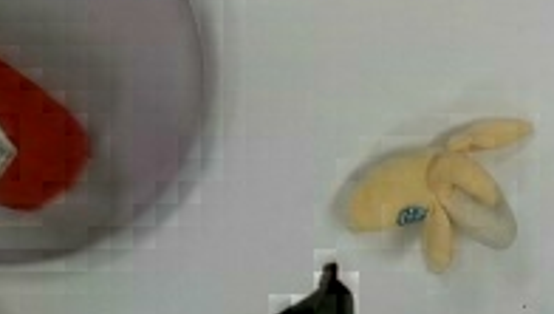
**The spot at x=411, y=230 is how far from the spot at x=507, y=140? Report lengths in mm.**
83 mm

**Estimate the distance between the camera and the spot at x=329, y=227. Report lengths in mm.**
556 mm

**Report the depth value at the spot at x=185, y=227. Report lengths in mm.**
569 mm

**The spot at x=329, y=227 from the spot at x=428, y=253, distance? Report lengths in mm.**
65 mm

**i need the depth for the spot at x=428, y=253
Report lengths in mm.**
538 mm

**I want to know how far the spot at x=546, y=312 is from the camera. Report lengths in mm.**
536 mm

